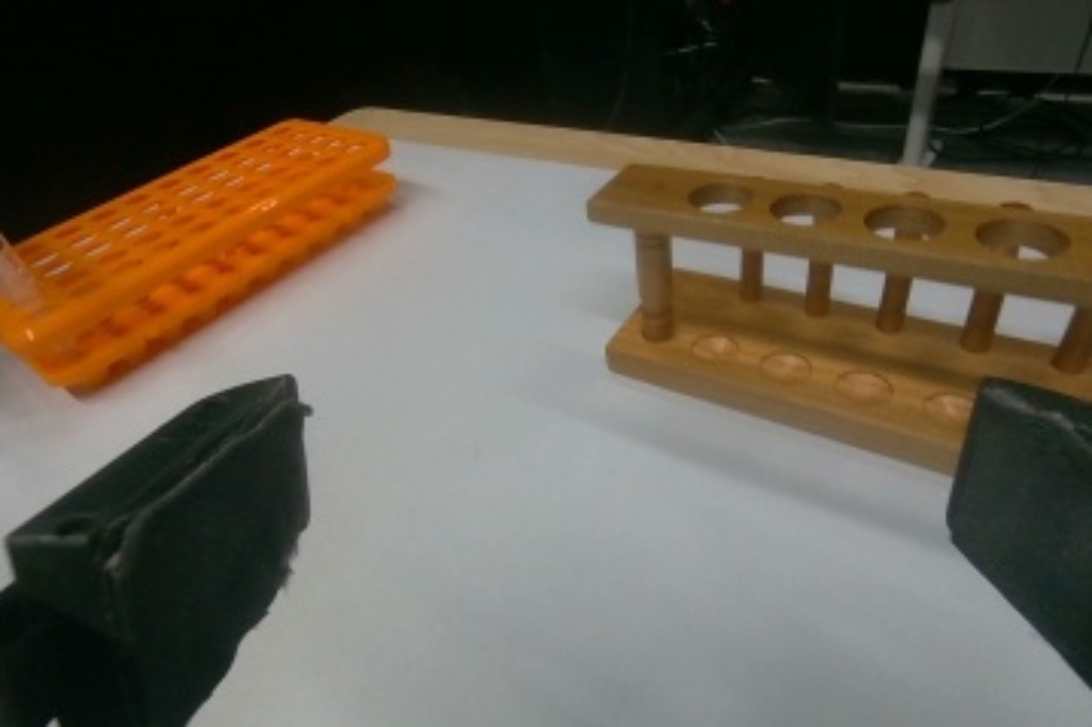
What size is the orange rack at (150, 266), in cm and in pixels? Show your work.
Actual size: about 23.0 cm
Edges: (1, 341), (382, 160)
Size in the image = sqrt((382 - 1)^2 + (341 - 160)^2) = 422 px
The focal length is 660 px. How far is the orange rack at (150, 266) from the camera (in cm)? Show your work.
Depth = focal length * actual size / size in the image = 660 * 23.0 / 422 = 36.0 cm
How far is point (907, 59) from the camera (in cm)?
186.4
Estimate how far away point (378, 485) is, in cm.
27.0
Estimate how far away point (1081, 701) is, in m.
0.173
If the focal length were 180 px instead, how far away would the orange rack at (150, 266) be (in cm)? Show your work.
Depth = focal length * actual size / size in the image = 180 * 23.0 / 422 = 9.8 cm
